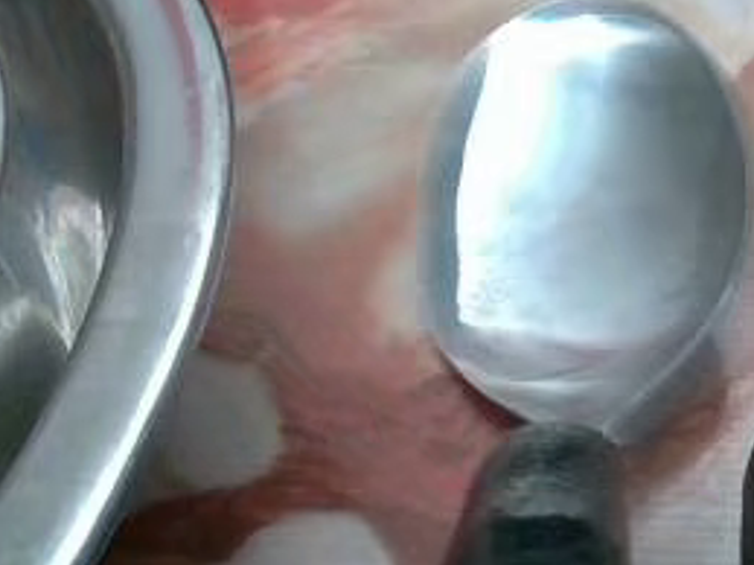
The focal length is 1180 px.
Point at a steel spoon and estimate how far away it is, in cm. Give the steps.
Location: (583, 214)
Endpoints: (425, 182), (745, 243)
Size in the image = √((745 − 425)² + (243 − 182)²) = 326 px
Physical size ≈ 4.3 cm
Depth = focal length × physical size / size in the image = 1180 × 4.3 / 326 = 15.6 cm
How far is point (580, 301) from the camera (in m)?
0.14
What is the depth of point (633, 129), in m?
0.16
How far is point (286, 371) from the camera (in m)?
0.14
